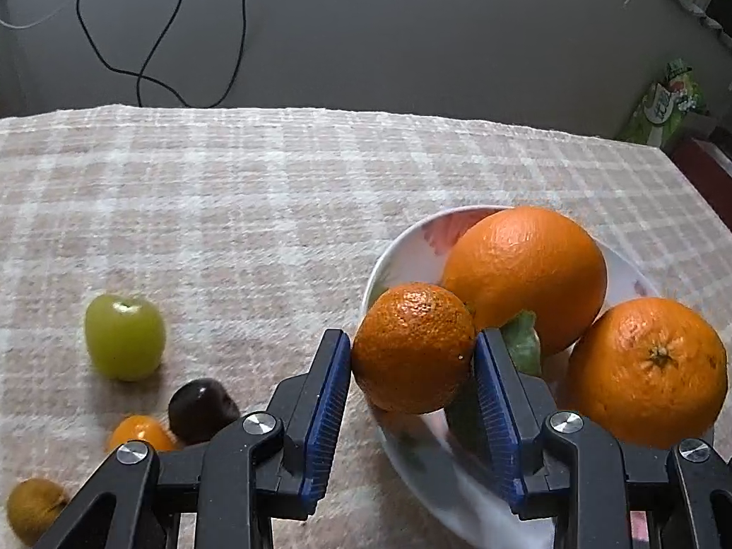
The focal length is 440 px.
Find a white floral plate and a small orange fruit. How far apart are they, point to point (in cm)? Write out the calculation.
White floral plate: at (434, 469), depth: about 12.4 cm
Small orange fruit: at (411, 354), depth: about 11.0 cm
Gap in the image plane: about 4.5 cm
Depth gap = 12.4 - 11.0 = 1.4 cm
Total distance = sqrt(gap in the image plane^2 + depth gap^2) = sqrt(4.5^2 + 1.4^2) = 4.7 cm
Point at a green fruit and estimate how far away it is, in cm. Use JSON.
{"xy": [124, 332], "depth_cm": 12.4}
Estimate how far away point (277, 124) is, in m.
0.273
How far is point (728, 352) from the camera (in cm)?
24.9
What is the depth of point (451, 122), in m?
0.345
